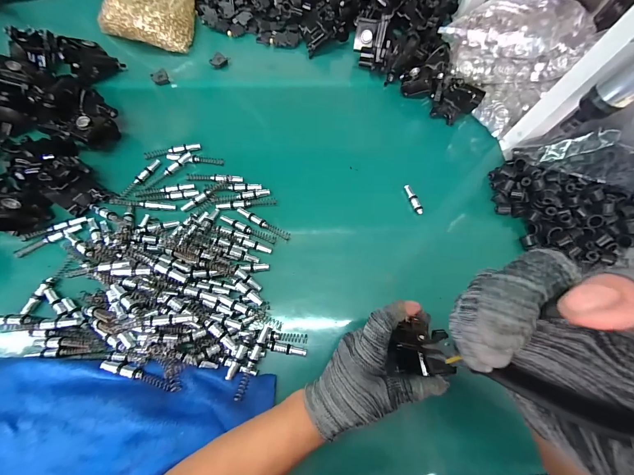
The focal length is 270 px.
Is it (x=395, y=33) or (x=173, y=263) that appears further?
(x=395, y=33)

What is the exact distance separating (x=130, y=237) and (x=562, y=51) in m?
0.700

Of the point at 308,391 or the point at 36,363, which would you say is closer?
the point at 308,391

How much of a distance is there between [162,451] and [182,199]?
314 millimetres

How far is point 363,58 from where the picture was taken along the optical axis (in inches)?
20.31

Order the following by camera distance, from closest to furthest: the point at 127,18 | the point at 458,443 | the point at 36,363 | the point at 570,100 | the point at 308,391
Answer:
the point at 308,391, the point at 36,363, the point at 570,100, the point at 458,443, the point at 127,18

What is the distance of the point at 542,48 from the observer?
1.264 ft

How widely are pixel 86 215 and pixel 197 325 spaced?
0.241 meters

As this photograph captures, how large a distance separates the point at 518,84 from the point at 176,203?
57.6cm

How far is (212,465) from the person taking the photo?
9.70 inches

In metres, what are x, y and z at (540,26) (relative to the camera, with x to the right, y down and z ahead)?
(0.318, -0.300, 0.388)

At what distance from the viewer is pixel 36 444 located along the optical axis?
29.4 cm

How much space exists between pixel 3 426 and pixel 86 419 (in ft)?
0.302

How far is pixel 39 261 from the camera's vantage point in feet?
1.512

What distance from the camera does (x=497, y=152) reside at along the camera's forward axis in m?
0.480

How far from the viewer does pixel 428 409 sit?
43.3 cm

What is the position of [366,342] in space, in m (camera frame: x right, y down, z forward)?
(0.046, 0.099, 0.259)

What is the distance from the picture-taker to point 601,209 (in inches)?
14.75

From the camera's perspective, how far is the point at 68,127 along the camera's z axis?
1.316 feet

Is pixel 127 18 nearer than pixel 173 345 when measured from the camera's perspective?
No

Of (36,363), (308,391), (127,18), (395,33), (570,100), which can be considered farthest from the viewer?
(395,33)

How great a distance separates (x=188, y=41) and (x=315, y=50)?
0.791 feet

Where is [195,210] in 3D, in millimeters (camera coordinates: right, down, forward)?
(-181, -41, 407)
